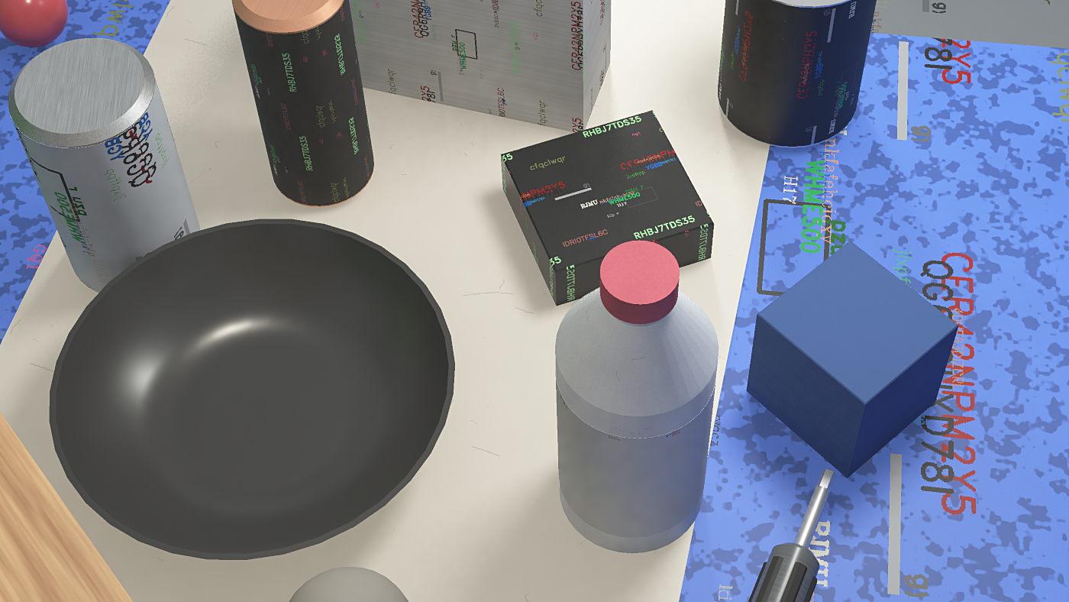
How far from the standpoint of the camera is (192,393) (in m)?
0.815

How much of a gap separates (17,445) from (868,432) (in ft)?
1.466

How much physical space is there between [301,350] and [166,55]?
0.220 m

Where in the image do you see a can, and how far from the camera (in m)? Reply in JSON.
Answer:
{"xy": [101, 154], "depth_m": 0.763}

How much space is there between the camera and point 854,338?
0.752 meters

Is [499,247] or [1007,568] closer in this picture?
[1007,568]

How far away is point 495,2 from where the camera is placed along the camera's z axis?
847mm

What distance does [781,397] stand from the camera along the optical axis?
31.06 inches

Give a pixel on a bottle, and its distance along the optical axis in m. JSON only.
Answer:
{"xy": [634, 403], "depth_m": 0.668}

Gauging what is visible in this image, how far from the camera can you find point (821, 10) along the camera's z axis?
0.813 meters

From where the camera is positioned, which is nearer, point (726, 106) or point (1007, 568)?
point (1007, 568)

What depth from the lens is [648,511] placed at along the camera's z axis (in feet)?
2.407

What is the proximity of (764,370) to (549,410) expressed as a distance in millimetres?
103

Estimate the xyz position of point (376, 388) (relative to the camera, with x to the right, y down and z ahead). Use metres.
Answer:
(-0.074, 0.041, 0.811)

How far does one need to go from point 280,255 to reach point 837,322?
10.64 inches

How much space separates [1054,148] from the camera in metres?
0.896

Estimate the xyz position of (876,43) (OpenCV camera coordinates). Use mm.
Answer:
(188, -141, 942)

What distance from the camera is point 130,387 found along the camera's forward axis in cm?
80.8

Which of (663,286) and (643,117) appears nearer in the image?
(663,286)
